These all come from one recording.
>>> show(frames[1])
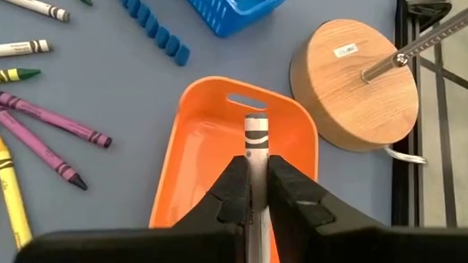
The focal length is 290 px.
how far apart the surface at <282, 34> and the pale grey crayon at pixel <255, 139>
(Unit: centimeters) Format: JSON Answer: {"estimate_cm": 24.7}
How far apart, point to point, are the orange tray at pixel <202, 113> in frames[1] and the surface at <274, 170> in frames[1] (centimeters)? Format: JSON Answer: {"estimate_cm": 15.1}
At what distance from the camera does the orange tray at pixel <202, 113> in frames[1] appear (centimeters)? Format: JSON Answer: {"estimate_cm": 23.6}
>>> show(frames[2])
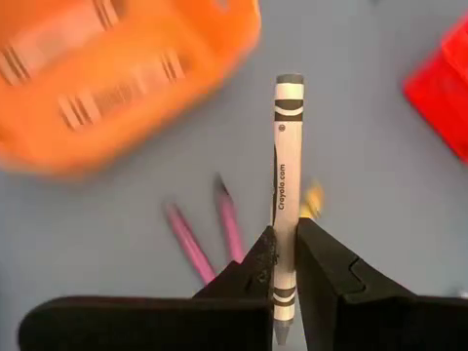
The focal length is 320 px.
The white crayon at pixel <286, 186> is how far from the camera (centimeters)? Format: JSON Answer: {"estimate_cm": 9.3}
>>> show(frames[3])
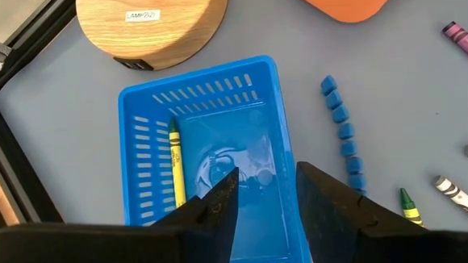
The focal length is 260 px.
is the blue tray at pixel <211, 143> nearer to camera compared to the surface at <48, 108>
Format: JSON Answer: {"estimate": true}
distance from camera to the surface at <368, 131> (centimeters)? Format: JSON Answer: {"estimate_cm": 19.7}
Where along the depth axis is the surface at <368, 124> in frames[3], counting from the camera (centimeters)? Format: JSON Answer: {"estimate_cm": 19.7}
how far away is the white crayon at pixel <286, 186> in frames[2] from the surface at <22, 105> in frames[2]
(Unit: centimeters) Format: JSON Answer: {"estimate_cm": 16.6}
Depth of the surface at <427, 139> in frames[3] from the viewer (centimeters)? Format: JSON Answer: {"estimate_cm": 18.6}
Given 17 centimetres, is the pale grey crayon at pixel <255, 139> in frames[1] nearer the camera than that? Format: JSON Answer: {"estimate": true}
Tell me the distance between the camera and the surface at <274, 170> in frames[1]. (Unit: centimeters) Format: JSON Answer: {"estimate_cm": 9.2}
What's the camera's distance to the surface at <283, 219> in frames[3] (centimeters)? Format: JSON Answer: {"estimate_cm": 20.2}
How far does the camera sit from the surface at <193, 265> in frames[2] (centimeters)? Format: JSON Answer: {"estimate_cm": 18.4}
